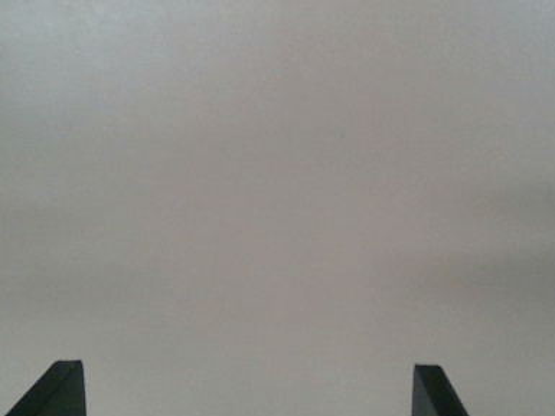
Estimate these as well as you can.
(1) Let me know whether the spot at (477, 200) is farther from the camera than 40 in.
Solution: No.
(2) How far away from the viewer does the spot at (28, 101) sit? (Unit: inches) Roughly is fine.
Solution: Estimated at 23 in.
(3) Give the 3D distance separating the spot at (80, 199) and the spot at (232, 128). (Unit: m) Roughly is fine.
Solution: Close to 0.18 m.
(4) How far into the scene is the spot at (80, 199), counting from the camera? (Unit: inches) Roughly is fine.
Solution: Looks like 24 in.
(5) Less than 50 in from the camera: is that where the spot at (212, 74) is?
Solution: Yes.
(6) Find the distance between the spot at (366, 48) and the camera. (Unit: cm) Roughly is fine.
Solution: I'd say 53 cm.
